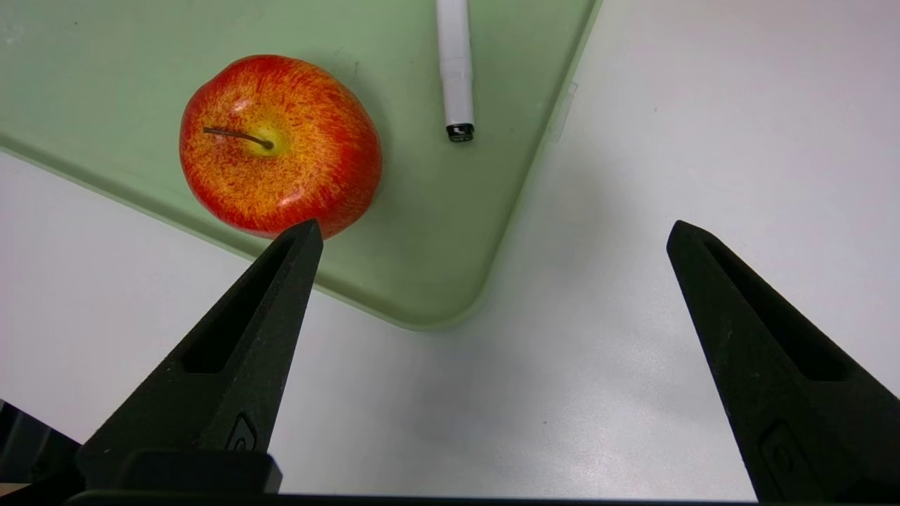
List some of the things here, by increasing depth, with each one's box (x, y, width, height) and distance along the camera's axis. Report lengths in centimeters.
red apple: [179, 55, 202, 183], 17.9 cm
white marker: [435, 0, 39, 142], 21.6 cm
green tray: [0, 0, 600, 330], 26.9 cm

